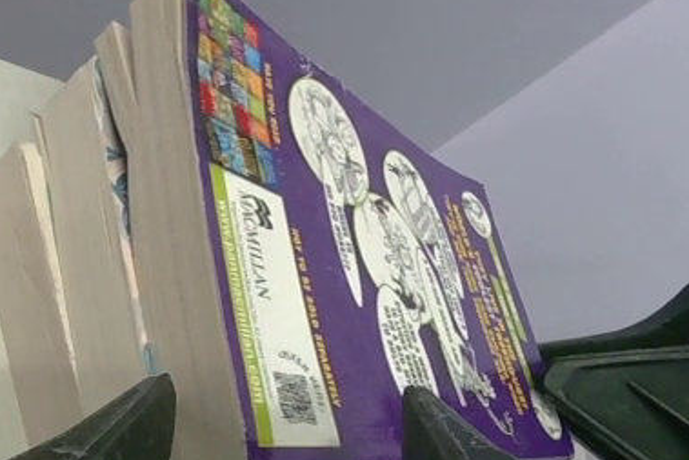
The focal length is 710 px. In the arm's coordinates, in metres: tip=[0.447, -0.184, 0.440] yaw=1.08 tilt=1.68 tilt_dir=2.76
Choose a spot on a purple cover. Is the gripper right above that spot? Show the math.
Purple cover: at (366, 286)
Where the gripper would land: (269, 408)
Gap right in the image ≈ 0.028 m
Gap up in the image ≈ 0.062 m
Image right, in the arm's axes = (cos(yaw), sin(yaw)) = (cos(1.08), sin(1.08)) = (0.471, 0.882)
Image up, in the arm's axes = (-sin(yaw), cos(yaw)) = (-0.882, 0.471)
Move = gap right × image right + gap up × image up = 0.028 × (0.471, 0.882) + 0.062 × (-0.882, 0.471) = (-0.041, 0.054) m
New position = tip + move = (0.447, -0.184) + (-0.041, 0.054) = (0.406, -0.130) m
Distance to move = √((-0.041)² + 0.054²) = 0.068 m
Lined up (within 0.02 m)? 0.068 ≥ 0.02, so no
